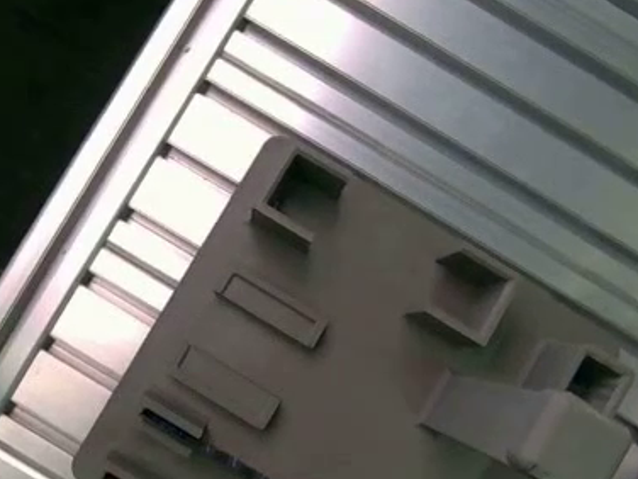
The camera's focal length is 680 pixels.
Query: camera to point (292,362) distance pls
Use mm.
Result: 343 mm
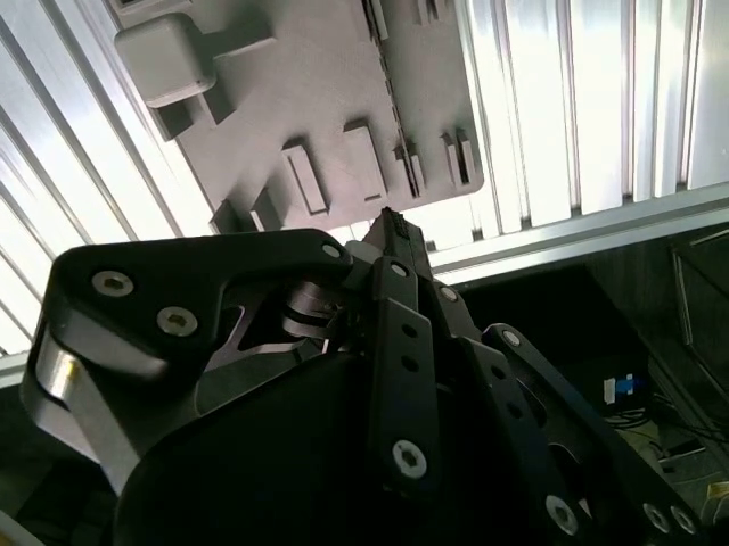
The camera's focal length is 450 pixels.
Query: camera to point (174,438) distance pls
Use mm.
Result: 63 mm
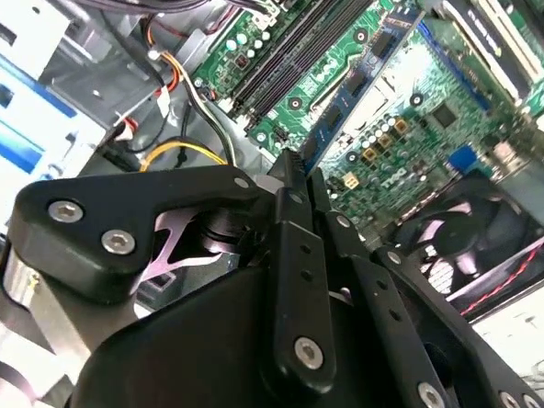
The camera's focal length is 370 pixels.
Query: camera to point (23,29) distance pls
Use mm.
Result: 155 mm
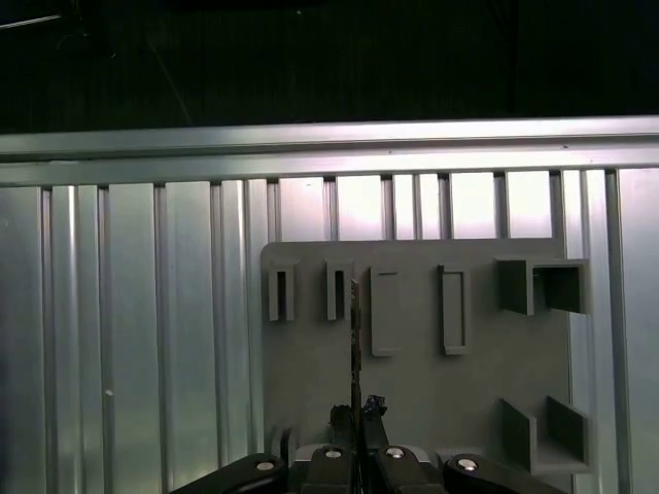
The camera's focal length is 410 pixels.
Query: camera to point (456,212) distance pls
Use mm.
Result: 283 mm
